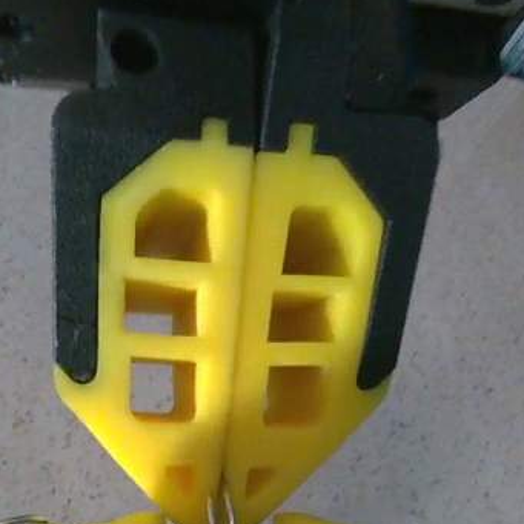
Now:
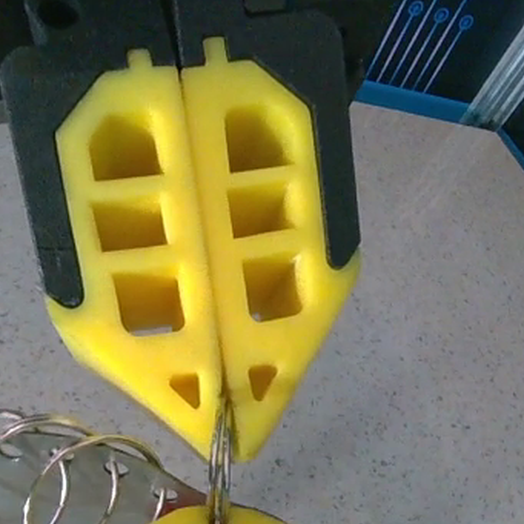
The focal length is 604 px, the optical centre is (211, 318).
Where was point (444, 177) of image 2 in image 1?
[472, 128]
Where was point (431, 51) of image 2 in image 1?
out of view
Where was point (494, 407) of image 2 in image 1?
[517, 370]
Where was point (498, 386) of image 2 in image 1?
[522, 348]
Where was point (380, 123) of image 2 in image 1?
hidden
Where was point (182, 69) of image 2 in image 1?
moved
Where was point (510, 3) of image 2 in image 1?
out of view
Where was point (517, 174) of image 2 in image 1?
out of view
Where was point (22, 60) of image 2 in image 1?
moved
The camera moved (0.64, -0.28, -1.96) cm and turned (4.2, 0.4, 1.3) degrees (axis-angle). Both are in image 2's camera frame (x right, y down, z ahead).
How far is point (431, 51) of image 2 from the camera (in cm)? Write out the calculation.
Same point in image 1: out of view, so can't triangulate
Depth ≈ 76.2 cm
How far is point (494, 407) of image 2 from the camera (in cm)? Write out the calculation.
Same point in image 1: (517, 370)
Lens distortion: small
Corrected for the turn = (517, 370) rotated by (-4.2, -0.4, -1.3) degrees = (516, 408)
Shift in x = 516 − 494 = 22 px
Pixels from centre = 516 − 211 = 305 px
Depth = (focal length × move right − pixels from centre × move ahead) ÷ shift = (604 × 0.64 − 305 × (-1.96)) ÷ 22 = (386.56 − (-597.8)) ÷ 22 = 984.36 ÷ 22 = 44.7 cm
